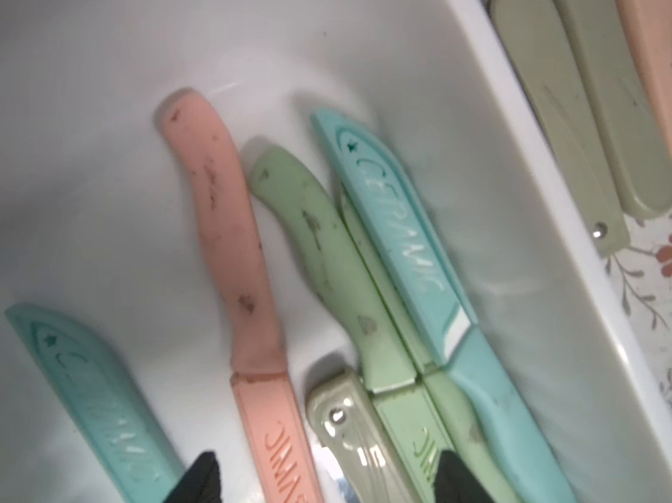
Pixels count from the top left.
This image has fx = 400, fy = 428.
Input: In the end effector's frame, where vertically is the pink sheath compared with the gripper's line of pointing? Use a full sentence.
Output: Seen from the wrist camera, the pink sheath sits off the gripper axis vertically, at 4.1 cm down.
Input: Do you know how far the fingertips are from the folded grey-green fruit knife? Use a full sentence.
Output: The folded grey-green fruit knife lies roughly 5.5 cm from the fingertips.
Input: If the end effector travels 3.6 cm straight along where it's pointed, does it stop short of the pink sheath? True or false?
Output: False
